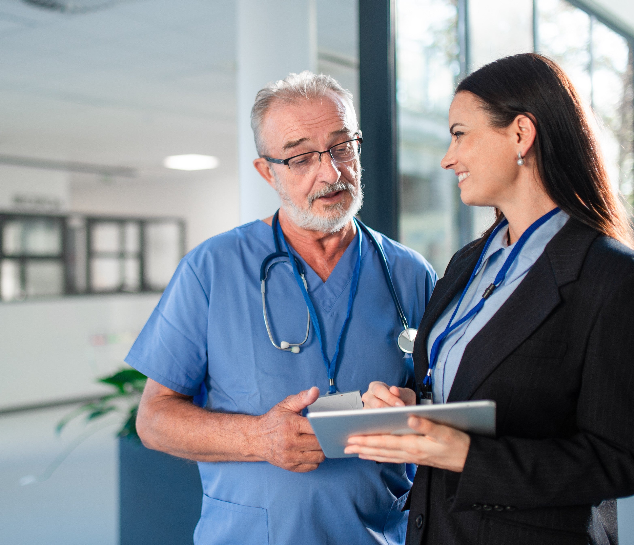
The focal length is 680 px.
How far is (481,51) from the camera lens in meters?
3.69

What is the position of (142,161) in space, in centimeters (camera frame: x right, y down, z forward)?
(-234, -149, 914)

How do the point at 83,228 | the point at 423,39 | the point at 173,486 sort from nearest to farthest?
the point at 173,486 → the point at 423,39 → the point at 83,228

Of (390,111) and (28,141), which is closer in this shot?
(390,111)

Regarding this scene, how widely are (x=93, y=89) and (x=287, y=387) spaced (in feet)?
15.8

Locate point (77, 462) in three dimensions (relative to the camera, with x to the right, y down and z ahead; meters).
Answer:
(-1.86, 1.47, 5.32)

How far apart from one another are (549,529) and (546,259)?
1.38ft

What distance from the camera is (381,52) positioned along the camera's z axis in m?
2.37

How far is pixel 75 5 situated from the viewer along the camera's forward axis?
3.85 metres

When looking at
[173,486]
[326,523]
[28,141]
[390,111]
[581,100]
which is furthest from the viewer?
[28,141]

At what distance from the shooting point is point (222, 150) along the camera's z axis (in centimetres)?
851

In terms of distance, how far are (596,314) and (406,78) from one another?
9.63ft

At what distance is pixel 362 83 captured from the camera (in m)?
2.41

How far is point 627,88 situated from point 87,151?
6.65 meters

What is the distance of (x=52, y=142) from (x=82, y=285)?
205 centimetres

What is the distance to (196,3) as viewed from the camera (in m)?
3.84

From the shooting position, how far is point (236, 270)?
1.51 metres

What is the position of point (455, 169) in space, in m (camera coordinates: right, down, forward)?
(0.25, -0.19, 1.25)

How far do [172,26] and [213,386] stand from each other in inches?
131

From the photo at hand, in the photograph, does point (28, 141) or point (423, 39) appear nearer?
point (423, 39)

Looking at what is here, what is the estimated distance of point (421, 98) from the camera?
404cm

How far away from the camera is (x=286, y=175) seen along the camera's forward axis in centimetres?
154

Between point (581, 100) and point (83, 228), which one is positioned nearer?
point (581, 100)
